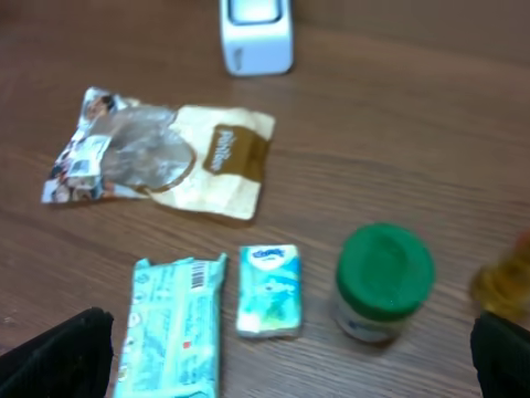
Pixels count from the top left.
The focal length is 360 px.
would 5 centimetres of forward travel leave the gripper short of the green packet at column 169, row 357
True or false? True
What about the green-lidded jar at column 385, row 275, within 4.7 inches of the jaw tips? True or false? False
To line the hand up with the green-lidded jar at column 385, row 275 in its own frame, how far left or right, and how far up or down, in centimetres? Right 6 centimetres, down 8 centimetres
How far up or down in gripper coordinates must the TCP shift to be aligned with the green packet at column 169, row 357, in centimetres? Down 15 centimetres
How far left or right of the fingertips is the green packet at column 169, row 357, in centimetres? Left 10 centimetres
